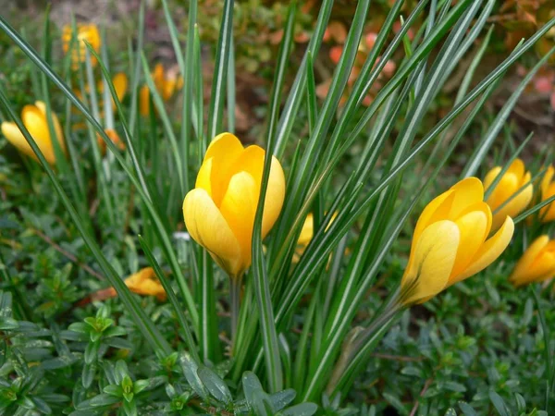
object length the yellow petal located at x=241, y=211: 1.1in
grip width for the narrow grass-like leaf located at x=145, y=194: 0.1in
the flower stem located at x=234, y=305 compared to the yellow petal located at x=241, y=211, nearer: The yellow petal
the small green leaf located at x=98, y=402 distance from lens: 10.2in
